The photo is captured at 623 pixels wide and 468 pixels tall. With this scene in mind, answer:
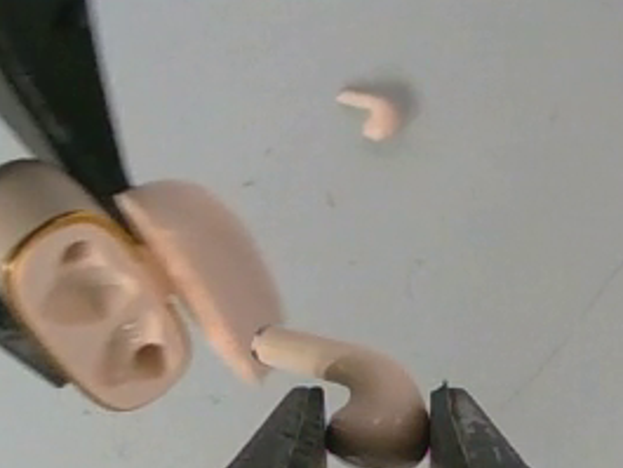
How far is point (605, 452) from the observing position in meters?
0.432

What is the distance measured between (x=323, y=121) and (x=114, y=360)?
28.8 centimetres

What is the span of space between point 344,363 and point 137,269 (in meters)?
0.051

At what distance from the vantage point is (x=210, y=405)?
0.447 meters

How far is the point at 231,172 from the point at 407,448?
1.081 feet

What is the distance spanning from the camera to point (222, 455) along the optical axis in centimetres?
44.4

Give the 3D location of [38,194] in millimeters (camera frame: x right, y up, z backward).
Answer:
(-46, 7, -176)

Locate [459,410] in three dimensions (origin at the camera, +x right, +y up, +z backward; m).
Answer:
(0.019, -0.023, -0.127)

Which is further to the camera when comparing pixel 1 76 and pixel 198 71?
pixel 198 71

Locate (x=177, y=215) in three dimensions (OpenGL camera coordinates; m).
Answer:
(-0.022, 0.003, -0.171)

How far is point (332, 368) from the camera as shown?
146 mm

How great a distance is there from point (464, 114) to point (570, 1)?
0.241 ft

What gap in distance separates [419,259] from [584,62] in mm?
119

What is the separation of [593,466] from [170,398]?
18.9 cm

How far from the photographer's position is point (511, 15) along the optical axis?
46.9 cm

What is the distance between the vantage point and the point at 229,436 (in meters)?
0.445

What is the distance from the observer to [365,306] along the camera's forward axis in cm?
45.0

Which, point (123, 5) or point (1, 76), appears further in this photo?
point (123, 5)

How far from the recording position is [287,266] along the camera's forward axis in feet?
1.496

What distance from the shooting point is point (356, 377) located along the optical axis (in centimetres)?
14.6
